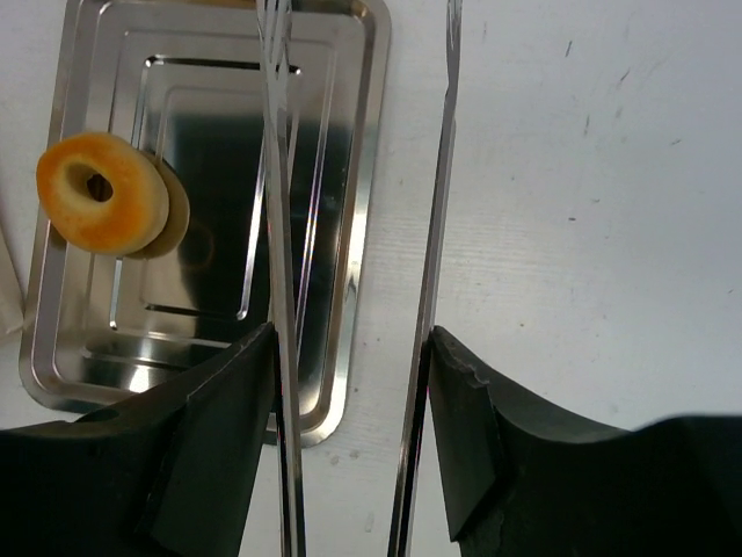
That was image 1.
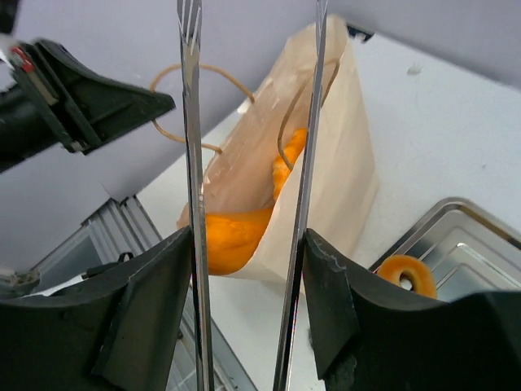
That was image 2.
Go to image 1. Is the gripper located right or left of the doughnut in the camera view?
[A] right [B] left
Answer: A
